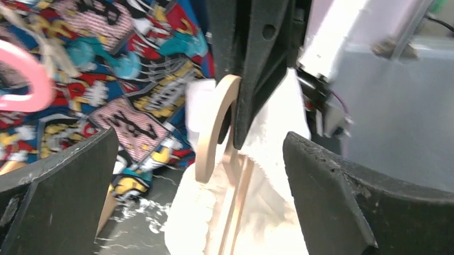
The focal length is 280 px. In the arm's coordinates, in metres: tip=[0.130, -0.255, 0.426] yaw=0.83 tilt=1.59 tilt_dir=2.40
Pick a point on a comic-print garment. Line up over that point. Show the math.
Comic-print garment: pixel (113, 11)
Going straight down, the gripper lands at: (197, 135)
Error right in the picture ≈ -0.134 m
Error up in the picture ≈ 0.278 m
Picture right, in the arm's axes = (cos(yaw), sin(yaw)) = (cos(0.83), sin(0.83)) = (0.675, 0.738)
Picture up, in the arm's axes = (-sin(yaw), cos(yaw)) = (-0.738, 0.675)
Move = error right * picture right + error up * picture up = -0.134 * (0.675, 0.738) + 0.278 * (-0.738, 0.675) = (-0.296, 0.089) m
New position = tip + move = (0.130, -0.255) + (-0.296, 0.089) = (-0.166, -0.166) m
Distance to move = sqrt((-0.296)^2 + 0.089^2) = 0.309 m
Lined up already (within 0.02 m)? 0.309 >= 0.02, so no
